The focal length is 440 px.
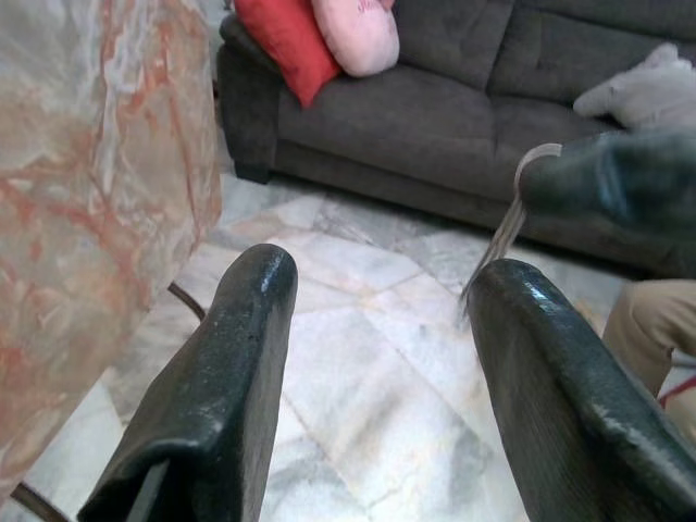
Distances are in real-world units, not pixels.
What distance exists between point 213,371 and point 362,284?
1.21m

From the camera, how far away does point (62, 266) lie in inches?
22.06

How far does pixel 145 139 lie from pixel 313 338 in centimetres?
59.9

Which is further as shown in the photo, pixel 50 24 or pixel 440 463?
pixel 440 463

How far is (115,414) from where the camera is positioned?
85.0 cm

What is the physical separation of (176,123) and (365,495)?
76.2 cm

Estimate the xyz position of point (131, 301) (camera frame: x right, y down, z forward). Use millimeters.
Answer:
(-364, 70, 728)

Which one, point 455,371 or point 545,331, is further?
point 455,371

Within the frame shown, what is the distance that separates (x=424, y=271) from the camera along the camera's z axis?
4.445 ft

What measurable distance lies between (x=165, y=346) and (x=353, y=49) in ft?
3.21

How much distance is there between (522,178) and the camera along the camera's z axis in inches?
5.20

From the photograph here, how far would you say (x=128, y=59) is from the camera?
2.015ft

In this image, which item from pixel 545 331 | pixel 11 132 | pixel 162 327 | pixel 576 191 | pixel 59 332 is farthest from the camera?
pixel 162 327

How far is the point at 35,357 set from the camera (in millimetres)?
542

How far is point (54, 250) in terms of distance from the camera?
0.54 m

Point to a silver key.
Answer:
(495, 245)

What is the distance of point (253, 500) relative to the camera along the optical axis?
6.6 centimetres

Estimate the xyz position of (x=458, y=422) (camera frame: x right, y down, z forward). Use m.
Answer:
(0.241, 0.362, 0.970)
